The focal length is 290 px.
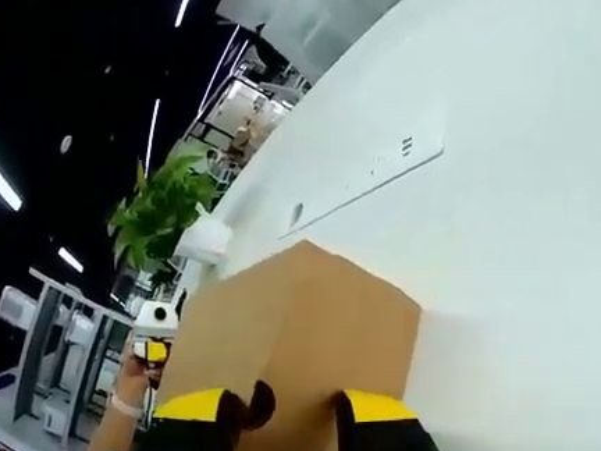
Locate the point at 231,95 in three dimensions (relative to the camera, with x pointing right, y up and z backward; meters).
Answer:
(-1.290, 2.608, -5.268)

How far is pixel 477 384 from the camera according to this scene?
109 mm

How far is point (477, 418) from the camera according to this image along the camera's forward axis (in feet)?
0.32

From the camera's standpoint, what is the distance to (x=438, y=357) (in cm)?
13.8

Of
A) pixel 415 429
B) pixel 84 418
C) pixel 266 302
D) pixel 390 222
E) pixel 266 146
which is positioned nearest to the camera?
pixel 415 429

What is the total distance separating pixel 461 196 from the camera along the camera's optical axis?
182 millimetres

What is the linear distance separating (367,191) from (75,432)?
3311mm

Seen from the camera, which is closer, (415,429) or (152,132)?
(415,429)

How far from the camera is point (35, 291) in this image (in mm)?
2018

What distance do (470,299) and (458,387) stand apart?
4.9 centimetres

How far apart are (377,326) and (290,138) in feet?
2.28

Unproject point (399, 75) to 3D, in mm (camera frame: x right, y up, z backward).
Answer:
(141, 211, -354)

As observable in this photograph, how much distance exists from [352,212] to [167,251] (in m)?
0.60

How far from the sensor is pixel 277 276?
12.7 cm

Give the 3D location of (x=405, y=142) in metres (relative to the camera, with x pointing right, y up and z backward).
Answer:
(0.106, 0.085, -0.273)

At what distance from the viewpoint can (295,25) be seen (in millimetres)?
784

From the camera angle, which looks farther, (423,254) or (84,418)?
(84,418)

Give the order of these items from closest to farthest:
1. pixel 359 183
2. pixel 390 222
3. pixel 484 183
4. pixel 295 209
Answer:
pixel 484 183
pixel 390 222
pixel 359 183
pixel 295 209

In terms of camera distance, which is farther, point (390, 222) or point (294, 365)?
point (390, 222)

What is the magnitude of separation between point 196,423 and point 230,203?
3.733 ft

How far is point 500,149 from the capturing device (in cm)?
16.3

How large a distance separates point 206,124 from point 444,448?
20.341 feet

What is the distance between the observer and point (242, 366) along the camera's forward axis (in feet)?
0.36
